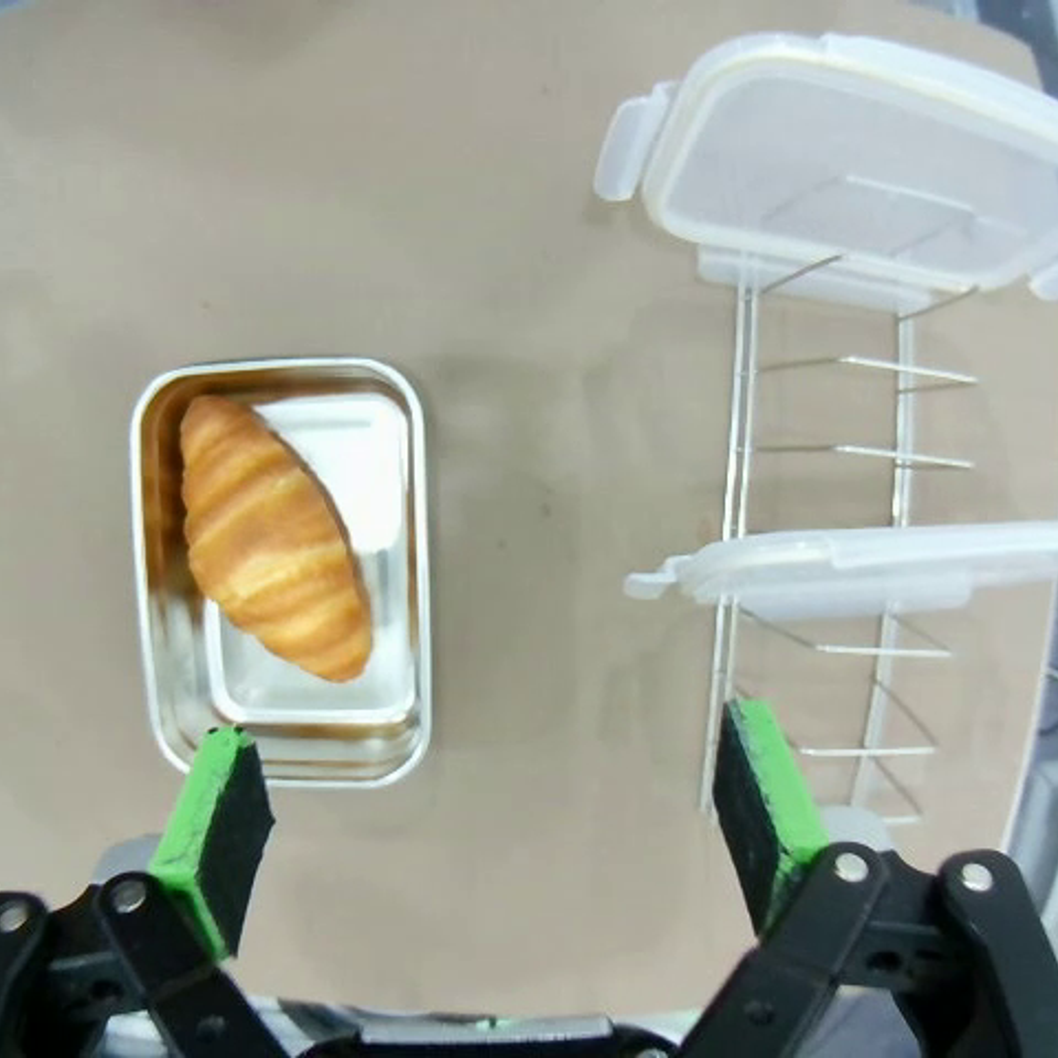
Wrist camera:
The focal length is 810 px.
1. Viewing this image upside down (turned, not mirrored), which side of the lid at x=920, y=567 is the golden croissant on, right or left?
right
2. Is the right half of the image free of the part of the rack at x=900, y=640?
no
3. So that the arms' paths don't cross, which object should the right-hand arm in the image handle, the lid or the golden croissant?
the lid
4. Sweeping your eyes across from the left edge, would the rack at x=900, y=640 be seen after or before the midpoint?
after
